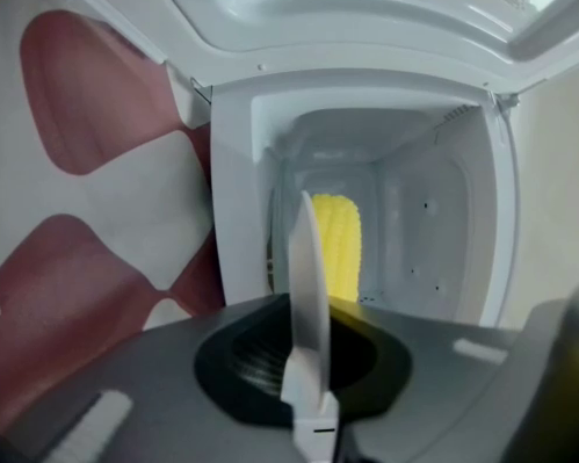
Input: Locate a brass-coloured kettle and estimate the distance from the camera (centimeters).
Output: not in frame
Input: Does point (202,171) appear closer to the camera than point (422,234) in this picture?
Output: yes
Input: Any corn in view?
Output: yes
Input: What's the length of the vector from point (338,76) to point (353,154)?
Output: 23.4 cm
